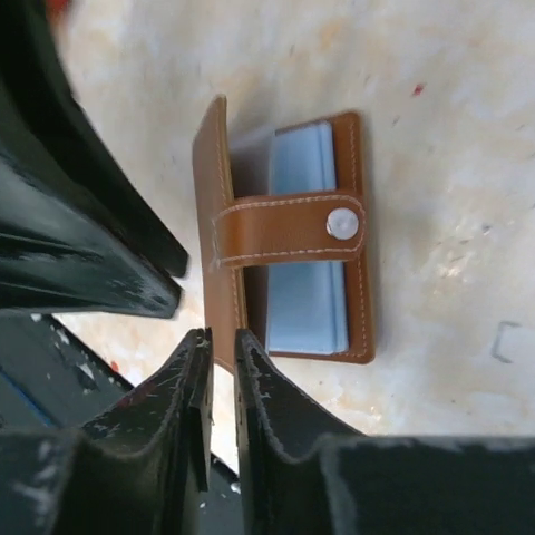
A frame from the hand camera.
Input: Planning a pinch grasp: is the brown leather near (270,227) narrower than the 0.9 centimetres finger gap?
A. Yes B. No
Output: B. No
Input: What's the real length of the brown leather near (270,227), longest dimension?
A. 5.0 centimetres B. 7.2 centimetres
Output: A. 5.0 centimetres
